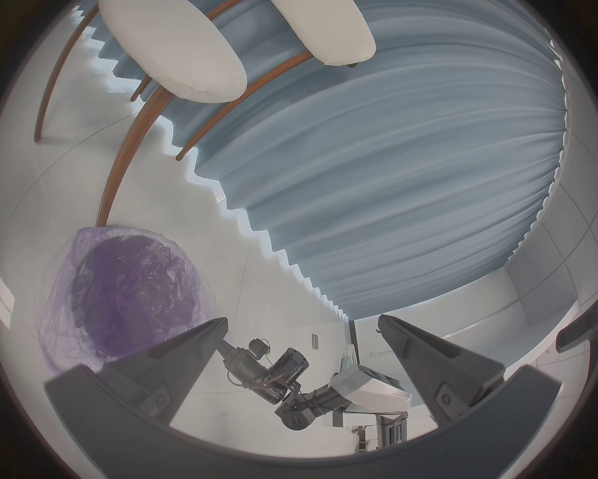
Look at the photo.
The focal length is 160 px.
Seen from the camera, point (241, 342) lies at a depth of 22 inches.
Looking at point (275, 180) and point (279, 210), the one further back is point (279, 210).
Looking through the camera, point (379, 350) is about 78 inches away.
